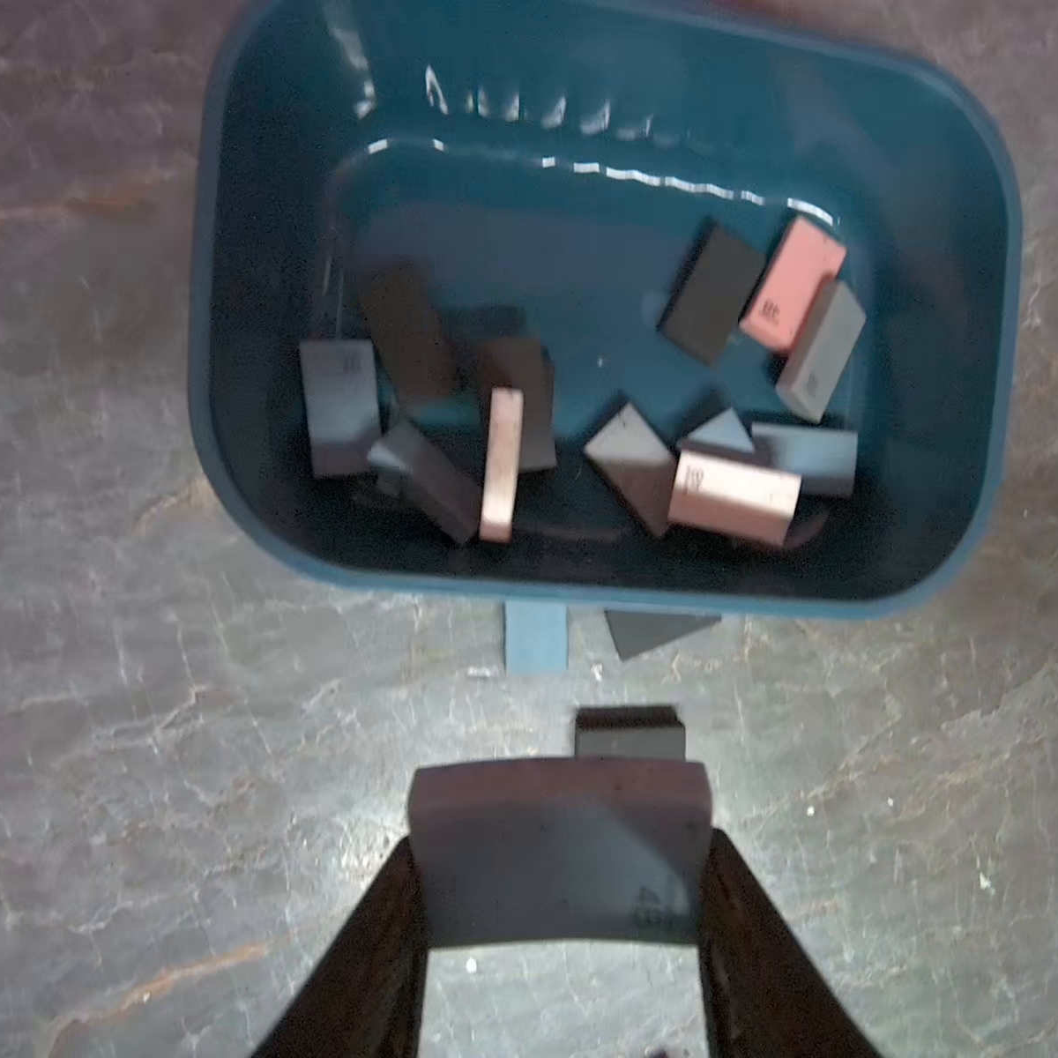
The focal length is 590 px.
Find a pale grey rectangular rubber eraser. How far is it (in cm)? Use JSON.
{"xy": [836, 317], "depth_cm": 23.2}
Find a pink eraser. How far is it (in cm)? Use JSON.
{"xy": [807, 262], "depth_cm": 23.6}
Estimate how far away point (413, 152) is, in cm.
21.9
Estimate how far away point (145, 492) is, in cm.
21.7
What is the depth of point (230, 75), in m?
0.155
